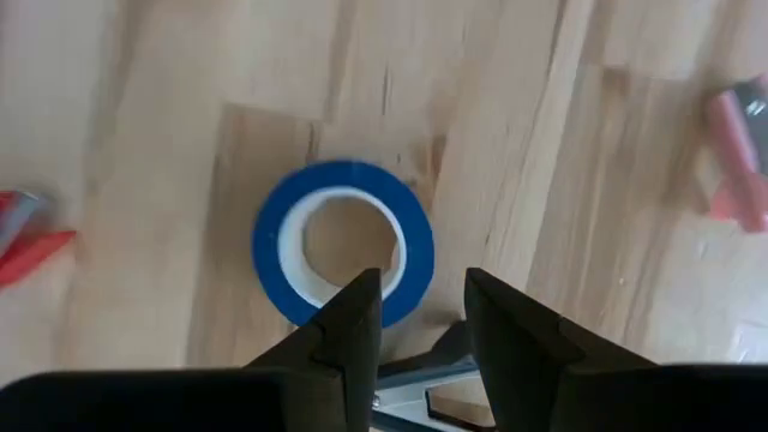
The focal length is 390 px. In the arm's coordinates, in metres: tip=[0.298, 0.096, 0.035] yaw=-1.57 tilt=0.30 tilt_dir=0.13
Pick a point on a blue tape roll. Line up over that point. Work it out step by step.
Blue tape roll: pixel (353, 179)
Where the gripper would land: (424, 267)
Error right in the image ≈ -0.023 m
Error up in the image ≈ 0.029 m
Image right, in the arm's axes = (cos(yaw), sin(yaw)) = (cos(-1.57), sin(-1.57)) = (0.001, -1.000)
Image up, in the arm's axes = (-sin(yaw), cos(yaw)) = (1.000, 0.001)
Move = error right * image right + error up * image up = -0.023 * (0.001, -1.000) + 0.029 * (1.000, 0.001) = (0.029, 0.023) m
Target = tip + move = (0.298, 0.096) + (0.029, 0.023) = (0.327, 0.119) m
Length of the move = sqrt(0.029^2 + 0.023^2) = 0.037 m
Lined up before moving (within 0.02 m)? 0.037 >= 0.02, so no
